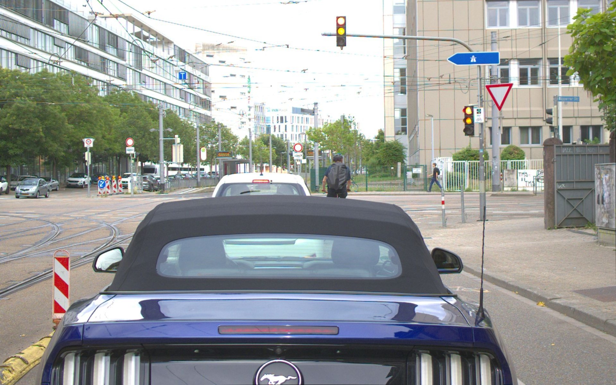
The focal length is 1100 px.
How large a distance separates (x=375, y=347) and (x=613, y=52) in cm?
2370

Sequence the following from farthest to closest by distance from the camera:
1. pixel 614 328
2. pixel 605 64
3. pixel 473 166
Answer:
pixel 473 166, pixel 605 64, pixel 614 328

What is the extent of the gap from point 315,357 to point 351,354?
12cm

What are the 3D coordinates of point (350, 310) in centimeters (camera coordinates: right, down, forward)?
(17, 45, 407)

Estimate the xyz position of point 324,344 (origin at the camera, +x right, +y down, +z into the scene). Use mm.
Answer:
(59, 502, 3568)

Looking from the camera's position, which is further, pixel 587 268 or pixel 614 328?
pixel 587 268

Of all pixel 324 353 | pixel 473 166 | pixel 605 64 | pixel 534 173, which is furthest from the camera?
pixel 473 166

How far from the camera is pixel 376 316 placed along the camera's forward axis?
4.11 meters

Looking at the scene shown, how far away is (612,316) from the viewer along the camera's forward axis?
10978 millimetres

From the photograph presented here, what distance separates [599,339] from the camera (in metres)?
10.2

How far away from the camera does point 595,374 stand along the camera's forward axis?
8.39 metres

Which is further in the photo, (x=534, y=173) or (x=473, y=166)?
(x=473, y=166)

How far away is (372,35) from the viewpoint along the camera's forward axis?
1165 inches

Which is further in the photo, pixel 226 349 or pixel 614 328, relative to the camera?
pixel 614 328

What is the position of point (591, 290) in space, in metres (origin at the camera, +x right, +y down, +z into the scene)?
(3.47, 1.22, 13.35)

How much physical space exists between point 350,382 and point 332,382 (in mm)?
57

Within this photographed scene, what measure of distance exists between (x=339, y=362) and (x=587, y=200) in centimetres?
2079

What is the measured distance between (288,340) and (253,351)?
130mm

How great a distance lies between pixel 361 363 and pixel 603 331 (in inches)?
302

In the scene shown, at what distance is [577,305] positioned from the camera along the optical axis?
39.5 feet

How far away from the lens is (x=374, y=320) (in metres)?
4.02

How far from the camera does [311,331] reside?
12.4ft

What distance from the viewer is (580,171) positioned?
23.4 meters
